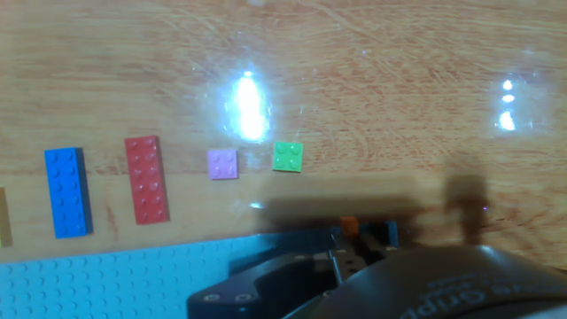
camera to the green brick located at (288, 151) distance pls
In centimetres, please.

23 cm.

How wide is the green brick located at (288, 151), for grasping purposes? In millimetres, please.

16 mm.

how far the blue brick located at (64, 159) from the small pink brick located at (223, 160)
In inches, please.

3 in.

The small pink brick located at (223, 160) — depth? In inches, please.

9 in.

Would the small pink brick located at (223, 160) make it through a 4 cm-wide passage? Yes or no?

Yes.

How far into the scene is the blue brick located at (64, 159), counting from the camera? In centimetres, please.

21 cm.

